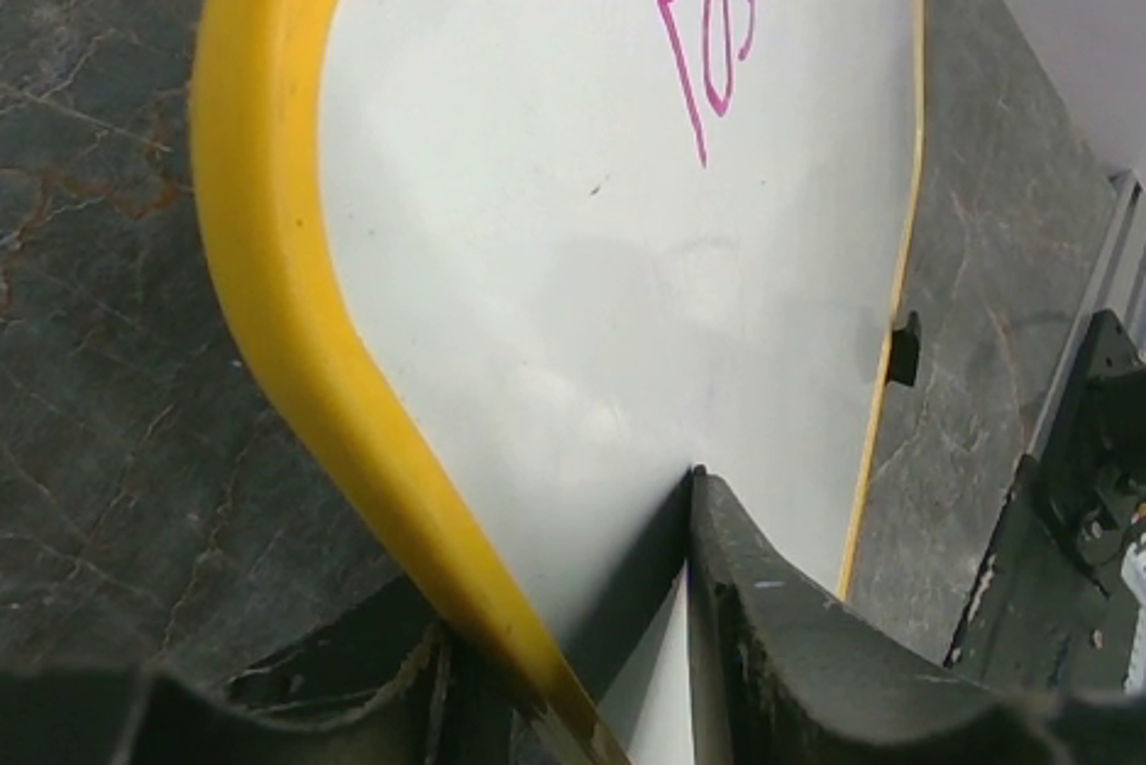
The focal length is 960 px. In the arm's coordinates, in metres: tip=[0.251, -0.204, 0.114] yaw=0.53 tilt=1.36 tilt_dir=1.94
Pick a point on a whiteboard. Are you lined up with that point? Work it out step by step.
Whiteboard: at (616, 84)
Where the gripper would land if it went straight down: (598, 503)
Gap right in the picture ≈ -0.033 m
Gap up in the picture ≈ 0.030 m
Picture right, in the arm's axes = (cos(yaw), sin(yaw)) = (cos(0.53), sin(0.53)) = (0.863, 0.506)
Picture up, in the arm's axes = (-sin(yaw), cos(yaw)) = (-0.506, 0.863)
Move = gap right · picture right + gap up · picture up = -0.033 · (0.863, 0.506) + 0.030 · (-0.506, 0.863) = (-0.044, 0.009) m
New position = tip + move = (0.251, -0.204) + (-0.044, 0.009) = (0.207, -0.195) m
Length of the move = √((-0.044)² + 0.009²) = 0.045 m
Lined up (within 0.02 m)? 0.045 ≥ 0.02, so no
